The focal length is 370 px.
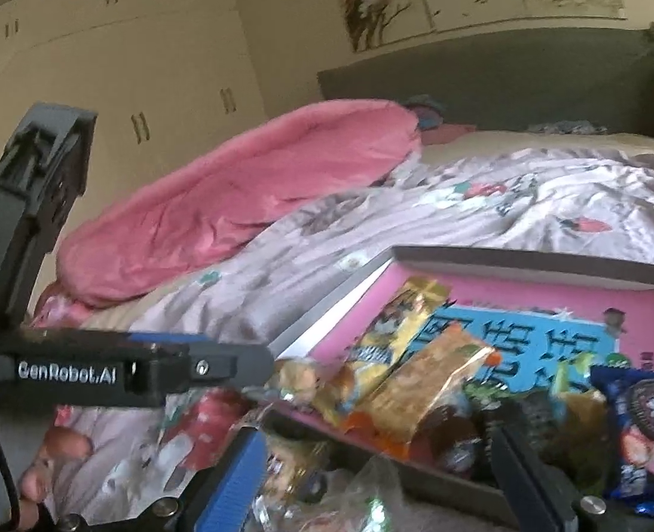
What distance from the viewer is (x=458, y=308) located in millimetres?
291

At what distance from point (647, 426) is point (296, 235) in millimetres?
586

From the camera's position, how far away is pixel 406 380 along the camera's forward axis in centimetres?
19.9

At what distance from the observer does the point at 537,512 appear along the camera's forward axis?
60mm

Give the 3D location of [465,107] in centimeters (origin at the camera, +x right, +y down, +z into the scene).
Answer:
(75.7, -95.6, 189.4)

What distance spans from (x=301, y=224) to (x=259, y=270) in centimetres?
20.6

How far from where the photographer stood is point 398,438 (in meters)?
0.169

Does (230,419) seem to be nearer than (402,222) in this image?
Yes

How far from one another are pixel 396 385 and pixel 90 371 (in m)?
0.160

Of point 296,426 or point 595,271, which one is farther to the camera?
point 595,271

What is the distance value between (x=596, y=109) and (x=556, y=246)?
5.647 ft

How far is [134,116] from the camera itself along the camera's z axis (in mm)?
2154

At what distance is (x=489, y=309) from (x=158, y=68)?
285.2cm

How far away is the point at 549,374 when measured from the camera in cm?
19.0

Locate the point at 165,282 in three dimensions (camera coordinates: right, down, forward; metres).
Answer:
(-0.324, 0.020, 0.687)

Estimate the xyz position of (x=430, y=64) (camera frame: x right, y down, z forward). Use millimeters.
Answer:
(562, -1258, 1940)

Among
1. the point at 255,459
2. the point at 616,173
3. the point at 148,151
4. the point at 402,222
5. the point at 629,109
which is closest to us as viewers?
the point at 255,459

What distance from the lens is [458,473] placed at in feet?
0.467

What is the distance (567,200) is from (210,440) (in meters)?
0.565

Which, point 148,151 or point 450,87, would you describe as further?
point 148,151

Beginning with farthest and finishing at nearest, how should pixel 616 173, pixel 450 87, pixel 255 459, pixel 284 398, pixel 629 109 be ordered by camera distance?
pixel 450 87
pixel 629 109
pixel 616 173
pixel 284 398
pixel 255 459

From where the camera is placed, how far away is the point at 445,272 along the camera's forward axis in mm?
348

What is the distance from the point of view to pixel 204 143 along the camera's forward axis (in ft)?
8.439
